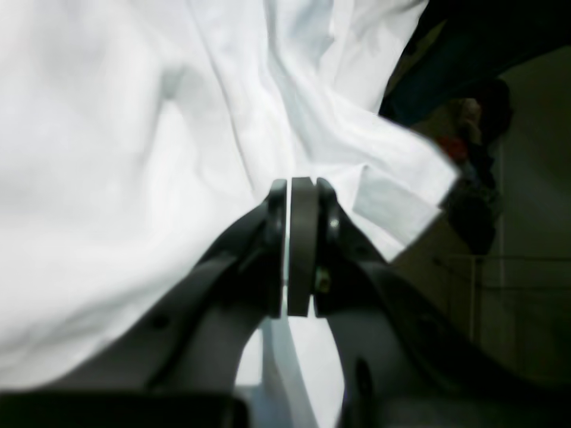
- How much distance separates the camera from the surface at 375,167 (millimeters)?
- 161 millimeters
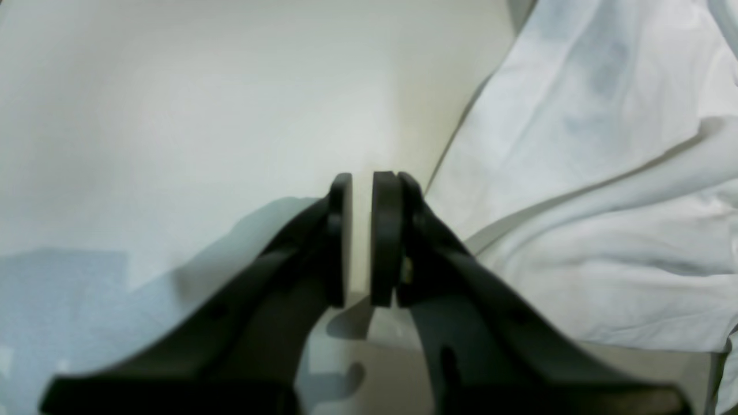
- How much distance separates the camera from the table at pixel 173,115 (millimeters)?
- 134 millimeters
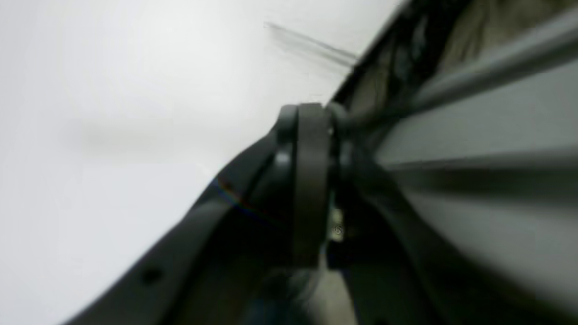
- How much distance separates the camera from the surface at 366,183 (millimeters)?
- 85 millimeters
